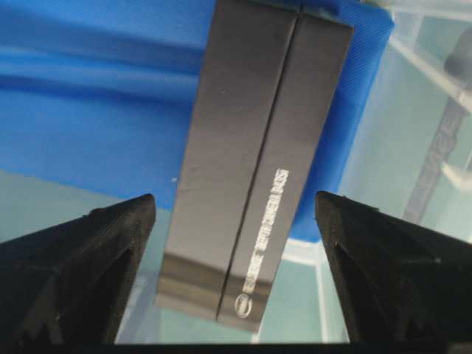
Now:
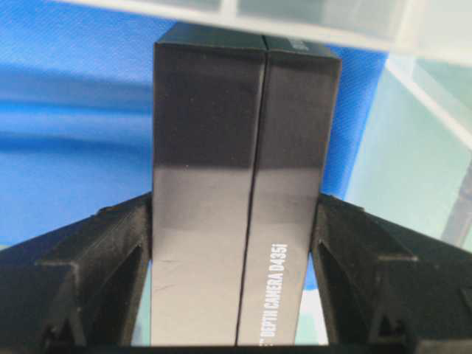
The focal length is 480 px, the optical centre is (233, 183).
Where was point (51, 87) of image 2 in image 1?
[110, 45]
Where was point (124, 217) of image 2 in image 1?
on the gripper
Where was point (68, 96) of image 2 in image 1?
[122, 54]
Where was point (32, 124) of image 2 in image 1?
[89, 77]
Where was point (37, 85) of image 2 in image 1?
[98, 42]
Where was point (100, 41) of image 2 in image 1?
[155, 7]
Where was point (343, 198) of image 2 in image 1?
[348, 156]
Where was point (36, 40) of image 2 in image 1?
[102, 4]
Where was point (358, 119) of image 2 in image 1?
[364, 85]
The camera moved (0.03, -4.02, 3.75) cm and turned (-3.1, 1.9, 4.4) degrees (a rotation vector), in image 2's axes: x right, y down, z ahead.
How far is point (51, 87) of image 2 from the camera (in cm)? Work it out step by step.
In image 1: (110, 45)
Lens distortion: small
Corrected for the turn = (110, 45) rotated by (3.1, -1.9, -4.4) degrees = (79, 26)
Shift in y = 26 − 87 = -61 px
Pixels from centre = 26 − 183 = -157 px
Depth = (focal length × move down − pixels from centre × move ahead) / shift = (480 × (-4.02) − (-157) × 3.75) / (-61) = (-1929.6 − (-588.75)) / (-61) = -1340.85 / (-61) = 22.0 cm
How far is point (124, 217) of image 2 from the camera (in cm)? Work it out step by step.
In image 1: it moves with the camera, so can't triangulate
Depth by eye ≈ 12.8 cm
